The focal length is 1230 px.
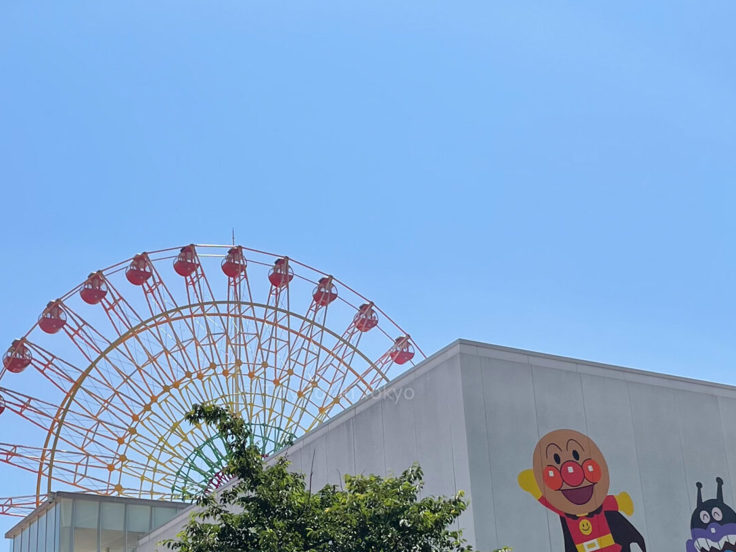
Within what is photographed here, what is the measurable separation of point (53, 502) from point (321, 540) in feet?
93.2

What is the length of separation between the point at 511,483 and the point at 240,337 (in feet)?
47.3

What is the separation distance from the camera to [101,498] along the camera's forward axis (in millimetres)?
46034

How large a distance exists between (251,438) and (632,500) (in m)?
16.4

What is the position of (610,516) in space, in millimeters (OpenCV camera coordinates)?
(6688, 6676, 33630)

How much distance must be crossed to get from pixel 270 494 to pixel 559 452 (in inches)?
584

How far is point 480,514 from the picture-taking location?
31.1 meters

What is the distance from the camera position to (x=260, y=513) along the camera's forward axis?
20297mm

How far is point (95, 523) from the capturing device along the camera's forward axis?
4627 centimetres

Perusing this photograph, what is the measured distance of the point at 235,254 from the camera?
44268 millimetres

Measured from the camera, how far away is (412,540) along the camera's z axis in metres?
20.0

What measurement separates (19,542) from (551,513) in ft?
88.8

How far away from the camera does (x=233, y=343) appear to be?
43.2 m

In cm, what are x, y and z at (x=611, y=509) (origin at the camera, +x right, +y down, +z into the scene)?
(673, 650, 3377)

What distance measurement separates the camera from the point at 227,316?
43385mm

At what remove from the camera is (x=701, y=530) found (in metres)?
35.2

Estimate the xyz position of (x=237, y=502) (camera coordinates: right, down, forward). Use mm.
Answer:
(-2283, 3958, 21039)
